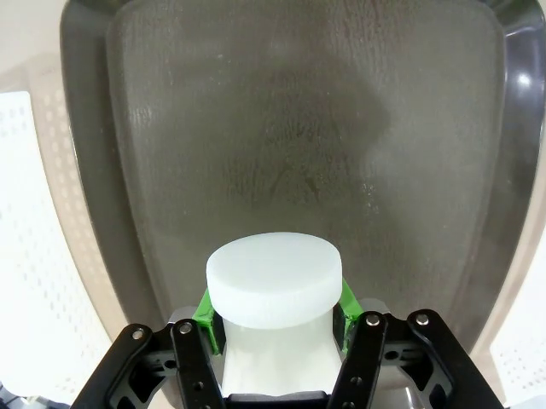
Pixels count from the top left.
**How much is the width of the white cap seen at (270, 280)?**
~55 mm.

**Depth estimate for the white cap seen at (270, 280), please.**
~116 mm.

